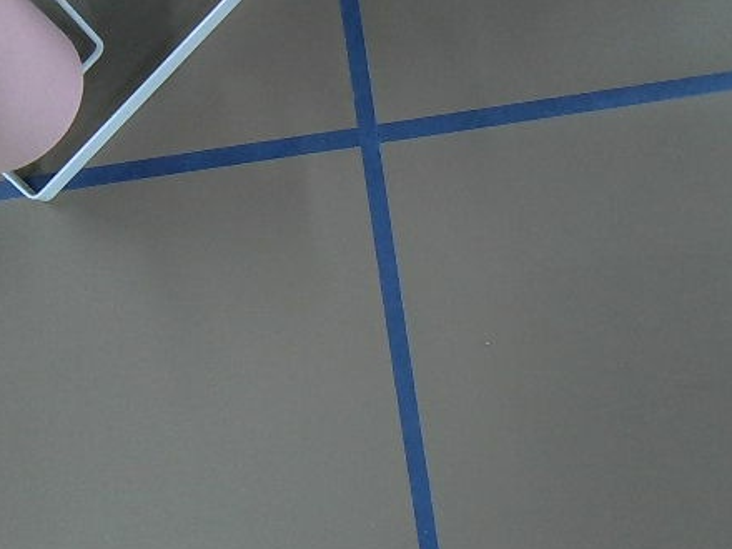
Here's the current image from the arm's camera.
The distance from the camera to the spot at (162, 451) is 404 millimetres.
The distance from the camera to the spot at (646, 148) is 392 millimetres.
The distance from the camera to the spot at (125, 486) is 405 millimetres.
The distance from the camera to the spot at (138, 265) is 404 millimetres.
